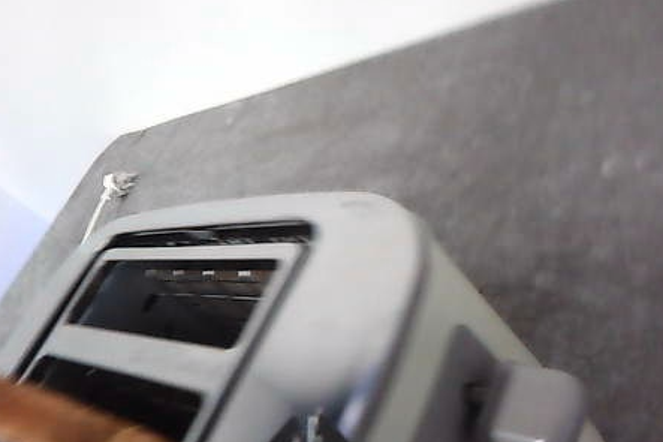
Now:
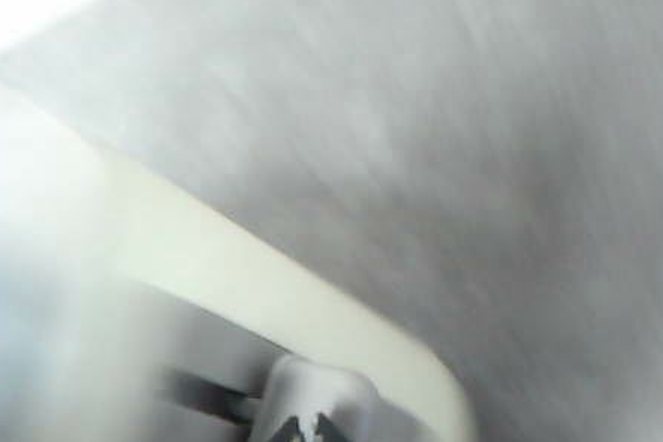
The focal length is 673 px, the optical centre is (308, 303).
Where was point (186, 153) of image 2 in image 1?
hidden
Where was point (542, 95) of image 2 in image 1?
out of view
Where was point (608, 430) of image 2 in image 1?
out of view
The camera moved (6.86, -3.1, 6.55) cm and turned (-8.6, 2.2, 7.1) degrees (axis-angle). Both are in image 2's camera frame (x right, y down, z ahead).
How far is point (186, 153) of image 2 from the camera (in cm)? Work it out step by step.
Match in image 1: hidden, so can't triangulate
Depth by eye: about 47.3 cm
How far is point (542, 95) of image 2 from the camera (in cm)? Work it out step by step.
Match in image 1: out of view, so can't triangulate
Depth by eye: about 28.7 cm
